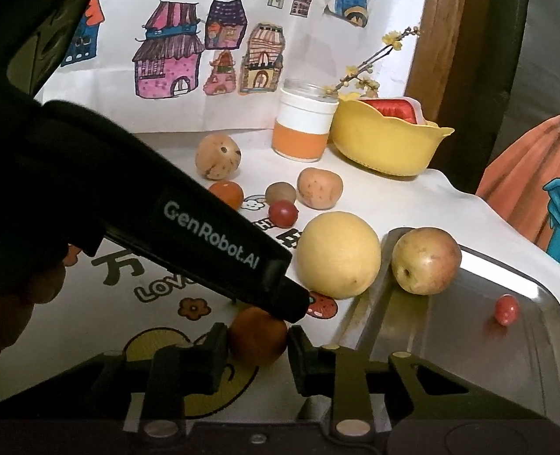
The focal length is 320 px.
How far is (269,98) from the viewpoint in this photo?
1.461 ft

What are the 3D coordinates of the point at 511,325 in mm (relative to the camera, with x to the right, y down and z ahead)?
(202, 78, 221)

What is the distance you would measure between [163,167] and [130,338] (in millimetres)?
123

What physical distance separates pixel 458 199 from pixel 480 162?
1.006 feet

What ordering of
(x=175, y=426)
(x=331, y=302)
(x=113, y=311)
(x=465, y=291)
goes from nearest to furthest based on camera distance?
(x=175, y=426) → (x=113, y=311) → (x=331, y=302) → (x=465, y=291)

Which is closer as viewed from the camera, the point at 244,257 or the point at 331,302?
the point at 244,257

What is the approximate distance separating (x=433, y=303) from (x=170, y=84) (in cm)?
33.4

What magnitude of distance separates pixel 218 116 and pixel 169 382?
1.206ft

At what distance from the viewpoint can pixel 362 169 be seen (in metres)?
0.502

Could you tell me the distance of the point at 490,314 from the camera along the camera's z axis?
0.231 metres

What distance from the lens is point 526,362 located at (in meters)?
0.184

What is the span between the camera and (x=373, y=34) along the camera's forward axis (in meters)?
0.537

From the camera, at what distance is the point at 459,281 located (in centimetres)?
26.6

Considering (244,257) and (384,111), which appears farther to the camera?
(384,111)

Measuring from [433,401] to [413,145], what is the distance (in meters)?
0.436

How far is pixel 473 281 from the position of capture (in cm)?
27.2

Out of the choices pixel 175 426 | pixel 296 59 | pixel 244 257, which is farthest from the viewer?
pixel 296 59

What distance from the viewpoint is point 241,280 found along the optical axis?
0.305 feet

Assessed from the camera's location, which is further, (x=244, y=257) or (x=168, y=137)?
(x=168, y=137)

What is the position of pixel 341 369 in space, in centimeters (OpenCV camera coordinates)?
(1.7, 3.7, 7.9)

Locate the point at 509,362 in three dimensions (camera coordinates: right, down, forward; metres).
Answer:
(0.174, 0.094, 0.184)

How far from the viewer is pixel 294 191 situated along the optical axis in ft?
1.027

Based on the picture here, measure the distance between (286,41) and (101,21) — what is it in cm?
25.9
